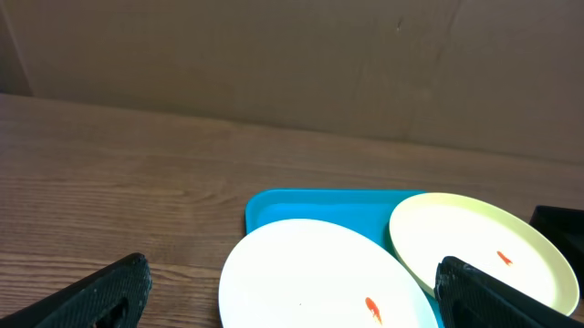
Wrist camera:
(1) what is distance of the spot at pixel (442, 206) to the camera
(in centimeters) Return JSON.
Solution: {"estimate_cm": 39.7}
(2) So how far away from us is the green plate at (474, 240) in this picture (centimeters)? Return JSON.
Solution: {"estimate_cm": 35.8}
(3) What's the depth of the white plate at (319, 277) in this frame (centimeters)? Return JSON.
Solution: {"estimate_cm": 28.3}
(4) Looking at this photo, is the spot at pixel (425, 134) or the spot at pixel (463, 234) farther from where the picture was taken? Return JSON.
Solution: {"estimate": "spot at pixel (425, 134)"}
